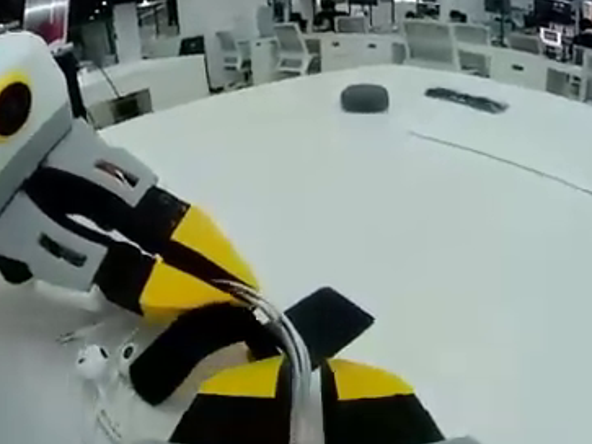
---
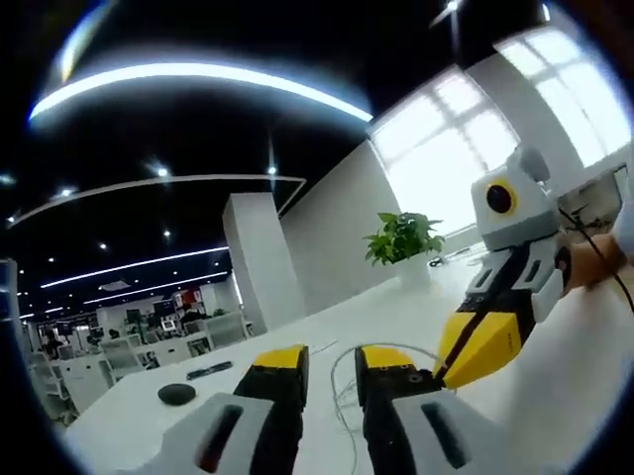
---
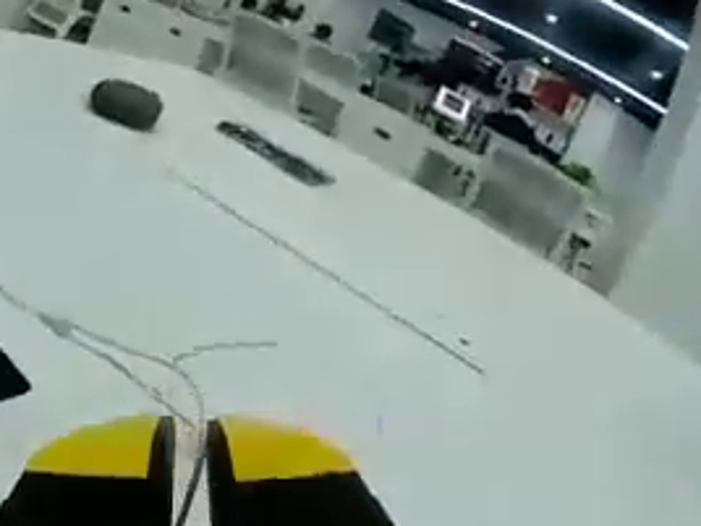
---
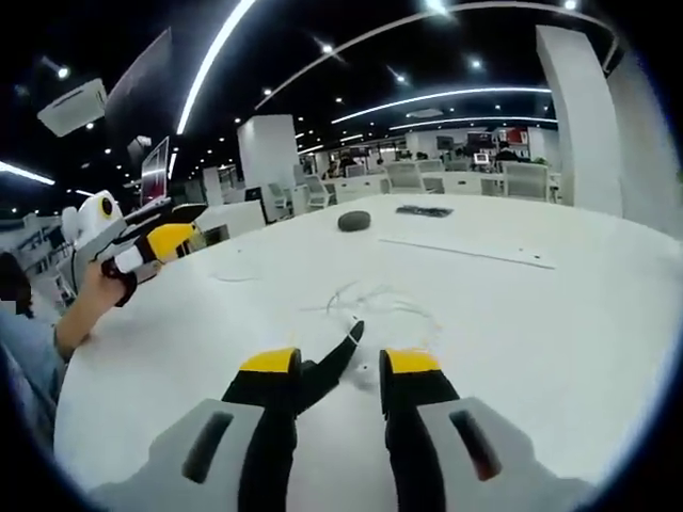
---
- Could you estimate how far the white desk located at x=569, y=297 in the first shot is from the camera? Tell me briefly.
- About 15.2 centimetres.
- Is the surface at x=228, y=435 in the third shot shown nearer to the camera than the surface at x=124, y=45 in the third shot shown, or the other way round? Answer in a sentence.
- The surface at x=228, y=435 in the third shot shown is in front.
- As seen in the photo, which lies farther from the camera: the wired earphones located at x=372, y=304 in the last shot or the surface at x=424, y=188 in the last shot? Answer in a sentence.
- The surface at x=424, y=188 in the last shot is further away.
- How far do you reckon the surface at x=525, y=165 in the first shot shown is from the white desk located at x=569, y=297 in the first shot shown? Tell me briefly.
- About 20.6 centimetres apart.
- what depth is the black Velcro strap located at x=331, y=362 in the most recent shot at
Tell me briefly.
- 14.8 centimetres, roughly.
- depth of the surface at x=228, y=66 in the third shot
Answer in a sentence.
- It's roughly 236.2 centimetres from the lens.
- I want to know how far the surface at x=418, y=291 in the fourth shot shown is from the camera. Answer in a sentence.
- The camera is 22.3 centimetres from the surface at x=418, y=291 in the fourth shot shown.
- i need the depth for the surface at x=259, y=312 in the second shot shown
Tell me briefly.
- Looks like 230.8 centimetres.
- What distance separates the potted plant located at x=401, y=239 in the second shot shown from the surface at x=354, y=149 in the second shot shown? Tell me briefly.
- Around 219.7 centimetres, point to point.
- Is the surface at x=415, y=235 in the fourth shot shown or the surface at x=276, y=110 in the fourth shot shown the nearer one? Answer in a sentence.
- The surface at x=415, y=235 in the fourth shot shown is nearer.
